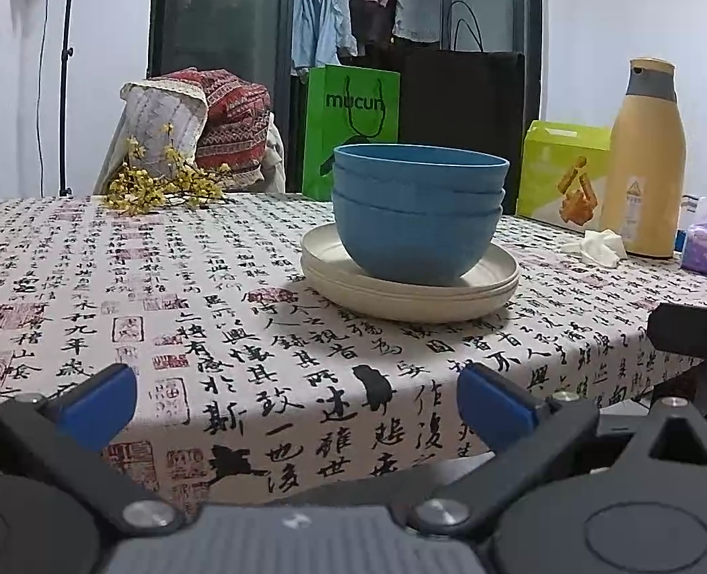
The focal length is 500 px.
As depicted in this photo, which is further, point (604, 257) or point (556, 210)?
point (556, 210)

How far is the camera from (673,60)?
2.35 metres

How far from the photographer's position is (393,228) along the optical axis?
379 millimetres

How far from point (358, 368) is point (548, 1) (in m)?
3.36

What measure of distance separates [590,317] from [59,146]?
2.00 m

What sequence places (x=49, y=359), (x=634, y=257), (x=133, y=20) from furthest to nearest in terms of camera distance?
(x=133, y=20), (x=634, y=257), (x=49, y=359)

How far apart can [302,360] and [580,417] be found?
24.8 centimetres

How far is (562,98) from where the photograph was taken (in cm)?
301.1

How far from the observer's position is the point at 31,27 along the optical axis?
1.62 m

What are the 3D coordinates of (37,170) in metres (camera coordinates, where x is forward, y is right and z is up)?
(1.825, -1.360, 0.488)

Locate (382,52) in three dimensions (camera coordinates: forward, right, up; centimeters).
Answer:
(327.0, 23.2, 163.5)

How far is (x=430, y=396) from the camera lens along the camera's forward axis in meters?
0.31

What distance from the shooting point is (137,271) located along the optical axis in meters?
0.47

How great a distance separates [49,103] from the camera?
1684mm

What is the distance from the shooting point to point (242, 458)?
26.6 centimetres

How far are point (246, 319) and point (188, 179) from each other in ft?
1.71

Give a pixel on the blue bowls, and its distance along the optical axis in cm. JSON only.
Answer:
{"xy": [419, 217], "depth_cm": 37.0}

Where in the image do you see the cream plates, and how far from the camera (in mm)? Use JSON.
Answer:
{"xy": [411, 291], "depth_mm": 375}

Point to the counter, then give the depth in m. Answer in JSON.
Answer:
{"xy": [48, 308], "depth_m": 0.357}

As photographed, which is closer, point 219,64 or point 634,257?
point 634,257

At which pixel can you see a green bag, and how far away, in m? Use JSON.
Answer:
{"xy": [352, 126], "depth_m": 0.972}
